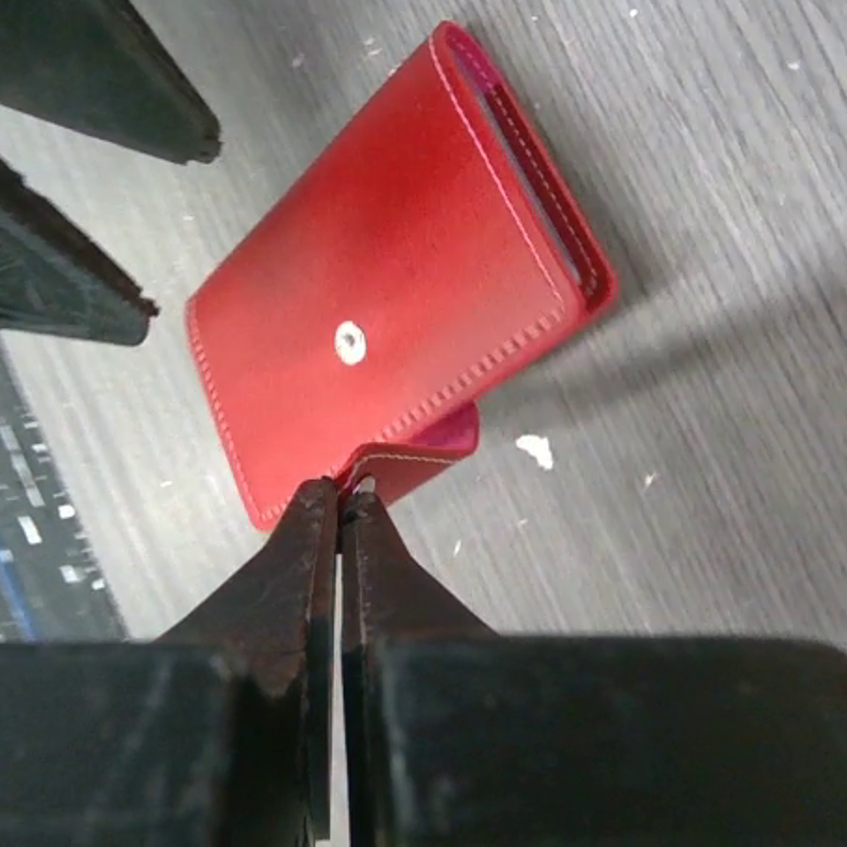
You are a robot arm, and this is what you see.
[request] What's the depth to the card holder in m? Just the number.
[reply] 0.166
[request] How long is the card holder, measured along its longest visible side in m? Just the number.
[reply] 0.110
